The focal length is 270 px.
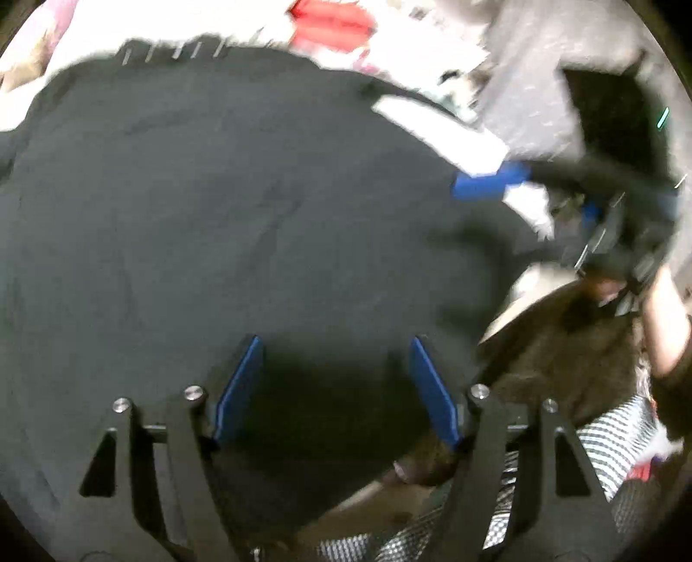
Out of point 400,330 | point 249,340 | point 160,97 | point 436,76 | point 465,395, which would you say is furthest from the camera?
point 436,76

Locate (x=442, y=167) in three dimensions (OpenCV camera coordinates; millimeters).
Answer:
(125, -124, 276)

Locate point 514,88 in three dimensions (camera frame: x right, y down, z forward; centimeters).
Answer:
(134.6, -139.6, 128.0)

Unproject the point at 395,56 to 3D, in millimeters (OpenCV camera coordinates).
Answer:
(227, -836, 750)

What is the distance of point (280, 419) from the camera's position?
11.8cm

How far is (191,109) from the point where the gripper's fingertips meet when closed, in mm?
298

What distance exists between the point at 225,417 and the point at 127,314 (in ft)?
0.323

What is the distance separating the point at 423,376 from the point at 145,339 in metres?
0.139

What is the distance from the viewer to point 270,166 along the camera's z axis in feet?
0.672

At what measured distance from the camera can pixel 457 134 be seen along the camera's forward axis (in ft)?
1.164

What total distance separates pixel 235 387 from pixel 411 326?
117 mm

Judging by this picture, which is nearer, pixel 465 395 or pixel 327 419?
pixel 465 395

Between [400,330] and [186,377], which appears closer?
[186,377]

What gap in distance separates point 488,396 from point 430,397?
2.4 centimetres

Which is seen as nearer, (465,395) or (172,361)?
(465,395)

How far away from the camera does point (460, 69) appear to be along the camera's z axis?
0.643 meters

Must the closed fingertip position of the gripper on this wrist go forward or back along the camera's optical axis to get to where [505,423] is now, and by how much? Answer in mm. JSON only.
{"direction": "back", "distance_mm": 73}

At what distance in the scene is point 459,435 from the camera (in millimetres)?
61

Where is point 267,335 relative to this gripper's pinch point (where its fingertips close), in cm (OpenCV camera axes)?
(-3.7, -0.1, 0.8)

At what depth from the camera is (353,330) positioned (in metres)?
0.154

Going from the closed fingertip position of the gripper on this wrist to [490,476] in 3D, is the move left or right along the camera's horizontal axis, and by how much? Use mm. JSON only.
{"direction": "right", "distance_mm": 37}

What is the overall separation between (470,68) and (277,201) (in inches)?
37.40

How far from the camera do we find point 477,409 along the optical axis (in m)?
0.067

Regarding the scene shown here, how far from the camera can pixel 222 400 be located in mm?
70

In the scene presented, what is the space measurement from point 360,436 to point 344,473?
0.023m

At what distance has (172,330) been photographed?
12.1 centimetres

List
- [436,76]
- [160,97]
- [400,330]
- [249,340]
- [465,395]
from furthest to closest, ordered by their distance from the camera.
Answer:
[436,76], [160,97], [400,330], [249,340], [465,395]
